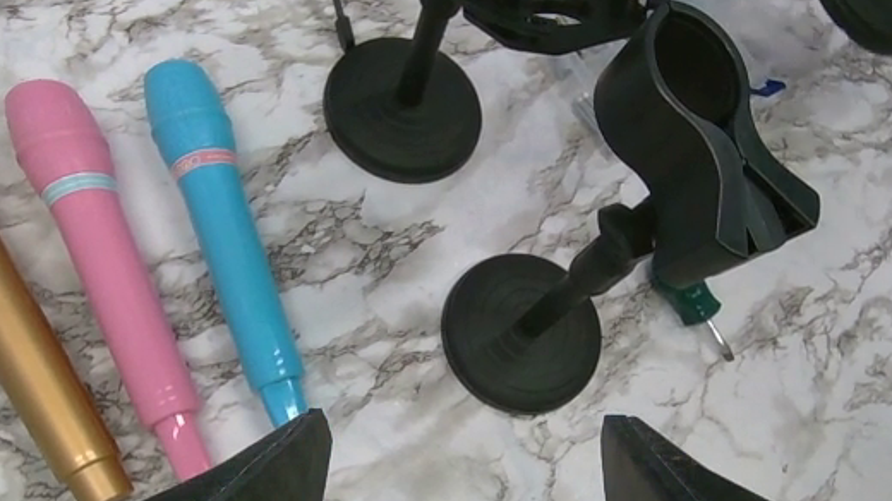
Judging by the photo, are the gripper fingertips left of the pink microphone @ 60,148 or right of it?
Right.
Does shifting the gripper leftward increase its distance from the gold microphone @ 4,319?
No.
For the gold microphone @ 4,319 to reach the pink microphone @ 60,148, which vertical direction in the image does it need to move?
Up.
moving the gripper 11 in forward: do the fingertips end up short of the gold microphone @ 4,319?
No.
